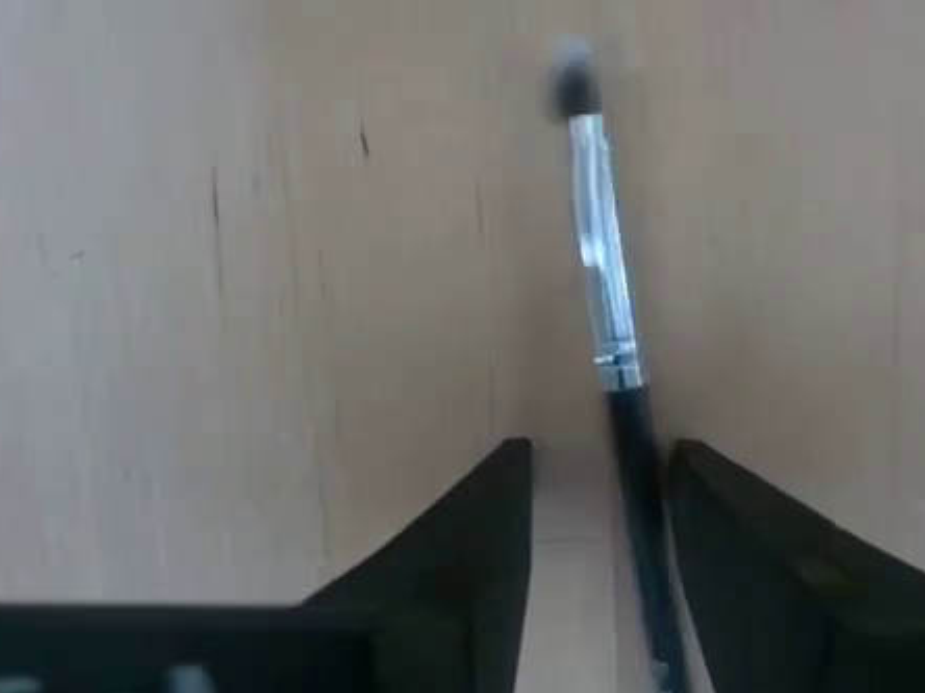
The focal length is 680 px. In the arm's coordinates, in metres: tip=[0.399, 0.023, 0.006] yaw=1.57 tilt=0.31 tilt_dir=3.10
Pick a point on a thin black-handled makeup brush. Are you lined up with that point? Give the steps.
Thin black-handled makeup brush: at (603, 313)
Where the gripper would land: (595, 488)
Offset right in the image ≈ 0.000 m
Offset up in the image ≈ 0.028 m
Image right, in the arm's axes = (cos(yaw), sin(yaw)) = (cos(1.57), sin(1.57)) = (0.001, 1.000)
Image up, in the arm's axes = (-sin(yaw), cos(yaw)) = (-1.000, 0.001)
Move = offset right × image right + offset up × image up = 0.000 × (0.001, 1.000) + 0.028 × (-1.000, 0.001) = (-0.028, 0.000) m
Target = tip + move = (0.399, 0.023) + (-0.028, 0.000) = (0.371, 0.023) m
Length of the move = √((-0.028)² + 0.000²) = 0.028 m
Lined up (within 0.02 m)? 0.028 ≥ 0.02, so no
